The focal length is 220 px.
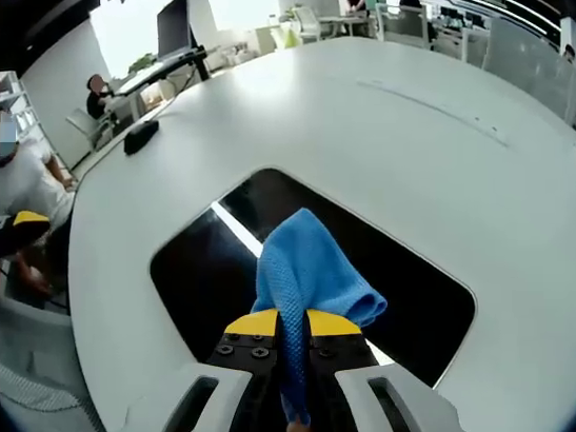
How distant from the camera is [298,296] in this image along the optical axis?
0.110 metres

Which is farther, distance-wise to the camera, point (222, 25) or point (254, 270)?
point (222, 25)

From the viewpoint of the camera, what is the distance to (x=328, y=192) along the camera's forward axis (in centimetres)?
19.2

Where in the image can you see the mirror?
(416, 312)

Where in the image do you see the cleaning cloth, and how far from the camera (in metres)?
(313, 270), 0.122 metres

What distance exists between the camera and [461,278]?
12.1 centimetres

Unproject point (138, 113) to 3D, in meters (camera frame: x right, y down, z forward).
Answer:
(-1.276, -0.875, 1.438)

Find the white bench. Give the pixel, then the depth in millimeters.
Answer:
(437, 133), 223 millimeters

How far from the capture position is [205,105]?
39.4 centimetres

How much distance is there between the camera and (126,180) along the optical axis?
0.282 meters

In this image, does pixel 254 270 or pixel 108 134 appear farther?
pixel 108 134

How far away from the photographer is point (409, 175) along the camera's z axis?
0.188 meters

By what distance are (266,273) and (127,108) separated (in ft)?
8.660

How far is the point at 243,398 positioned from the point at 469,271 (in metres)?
0.167

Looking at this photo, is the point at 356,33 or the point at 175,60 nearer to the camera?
the point at 175,60

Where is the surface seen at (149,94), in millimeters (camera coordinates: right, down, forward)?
(-2476, -2168, 2965)

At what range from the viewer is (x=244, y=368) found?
0.206ft

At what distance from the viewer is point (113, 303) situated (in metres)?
0.154

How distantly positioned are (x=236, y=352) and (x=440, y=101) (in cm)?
42.5
